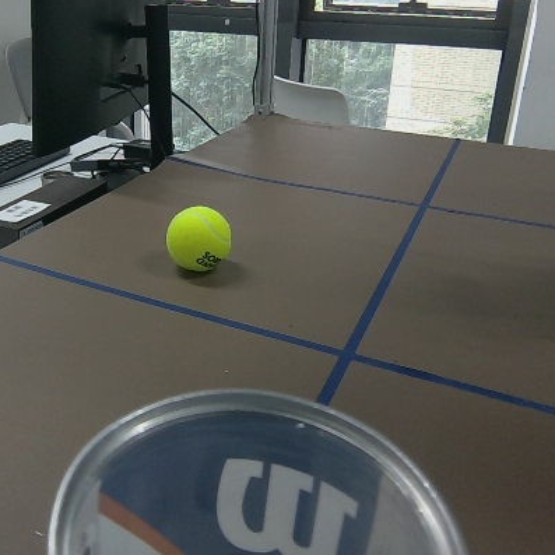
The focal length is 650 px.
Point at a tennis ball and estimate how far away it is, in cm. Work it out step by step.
Pixel: (200, 234)
Opposite edges: (198, 206), (198, 270)
Span in the image = 270 - 206 = 64 px
Actual span ≈ 6.7 cm
Depth = focal length * actual span / span in the image = 650 * 6.7 / 64 = 68.0 cm
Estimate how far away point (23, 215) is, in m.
0.914
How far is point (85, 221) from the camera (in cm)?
80.9
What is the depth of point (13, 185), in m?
1.233
